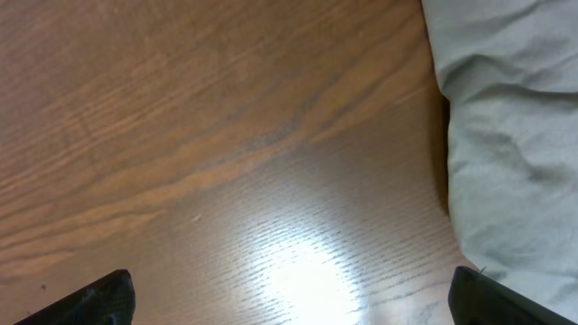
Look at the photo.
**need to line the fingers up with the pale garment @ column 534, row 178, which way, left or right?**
right

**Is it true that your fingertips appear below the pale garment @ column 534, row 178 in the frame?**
yes

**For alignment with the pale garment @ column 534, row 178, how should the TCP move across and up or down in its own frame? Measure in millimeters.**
right: 172, down: 23

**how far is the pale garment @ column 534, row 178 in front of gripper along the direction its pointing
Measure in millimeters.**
133

